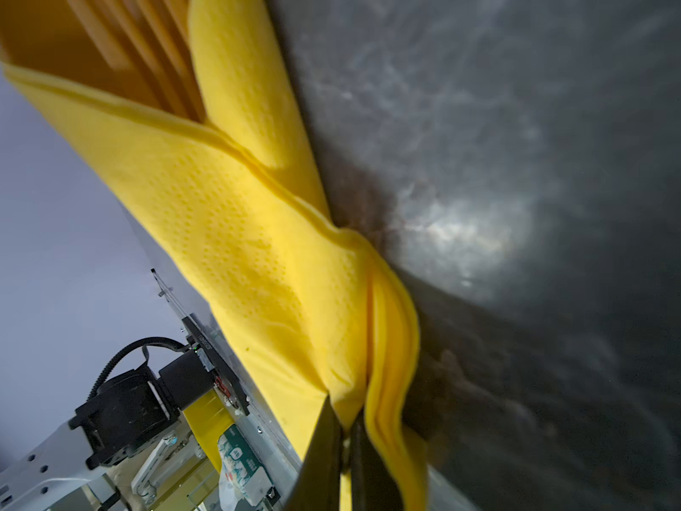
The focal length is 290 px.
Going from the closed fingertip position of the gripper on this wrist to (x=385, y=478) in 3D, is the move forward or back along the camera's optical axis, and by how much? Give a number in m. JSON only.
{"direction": "back", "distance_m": 0.034}

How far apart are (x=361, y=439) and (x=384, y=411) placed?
0.036 ft

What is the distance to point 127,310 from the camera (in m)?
0.620

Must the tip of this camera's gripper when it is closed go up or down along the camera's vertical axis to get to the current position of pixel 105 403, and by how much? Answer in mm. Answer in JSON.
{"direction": "down", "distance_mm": 116}

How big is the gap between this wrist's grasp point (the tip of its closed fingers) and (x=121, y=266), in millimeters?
662

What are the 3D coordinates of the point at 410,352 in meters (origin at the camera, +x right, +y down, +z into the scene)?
(0.015, 0.019, 0.061)

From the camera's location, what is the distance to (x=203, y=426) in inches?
28.51

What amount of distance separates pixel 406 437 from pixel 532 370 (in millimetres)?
45

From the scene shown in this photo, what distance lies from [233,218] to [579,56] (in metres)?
0.064

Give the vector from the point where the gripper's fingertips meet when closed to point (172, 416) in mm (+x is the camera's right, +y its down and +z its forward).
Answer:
(-205, 137, 263)

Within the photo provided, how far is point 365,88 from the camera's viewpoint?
45mm

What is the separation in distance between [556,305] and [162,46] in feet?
0.274

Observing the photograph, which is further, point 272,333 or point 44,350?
point 44,350

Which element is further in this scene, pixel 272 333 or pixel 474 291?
pixel 272 333

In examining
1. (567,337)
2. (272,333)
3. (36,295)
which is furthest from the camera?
(36,295)

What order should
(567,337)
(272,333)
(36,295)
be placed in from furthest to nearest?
(36,295) > (272,333) > (567,337)

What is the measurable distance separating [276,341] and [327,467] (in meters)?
0.032

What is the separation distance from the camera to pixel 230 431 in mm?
719

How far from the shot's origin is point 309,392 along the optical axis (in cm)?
9.0

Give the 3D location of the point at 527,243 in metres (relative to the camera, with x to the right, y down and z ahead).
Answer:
(0.025, -0.001, 0.038)

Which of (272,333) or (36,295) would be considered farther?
(36,295)

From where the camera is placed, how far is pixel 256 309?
0.080 m

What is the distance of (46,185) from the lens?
0.485 m

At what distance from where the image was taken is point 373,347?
2.57 inches

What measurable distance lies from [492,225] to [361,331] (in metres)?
0.036

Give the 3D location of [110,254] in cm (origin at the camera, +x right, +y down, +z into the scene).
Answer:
(-45.2, -0.2, 57.0)

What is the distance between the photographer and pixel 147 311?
0.646 metres
